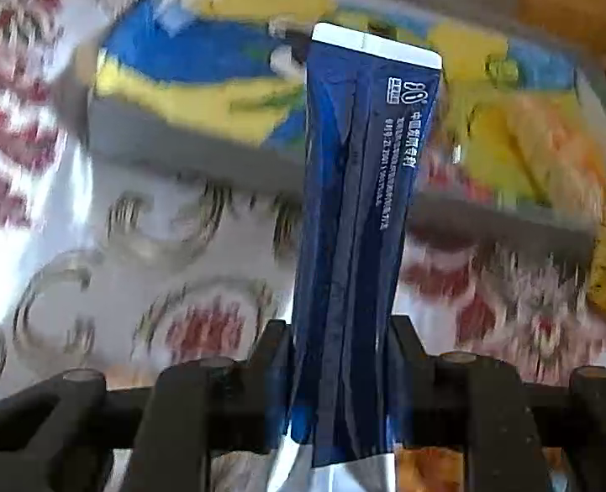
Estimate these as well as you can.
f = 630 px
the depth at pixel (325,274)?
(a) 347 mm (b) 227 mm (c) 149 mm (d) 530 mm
(c)
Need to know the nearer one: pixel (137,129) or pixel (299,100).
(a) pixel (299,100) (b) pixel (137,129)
(b)
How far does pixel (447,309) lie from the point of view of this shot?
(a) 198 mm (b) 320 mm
(b)
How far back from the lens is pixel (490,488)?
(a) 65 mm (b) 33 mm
(a)
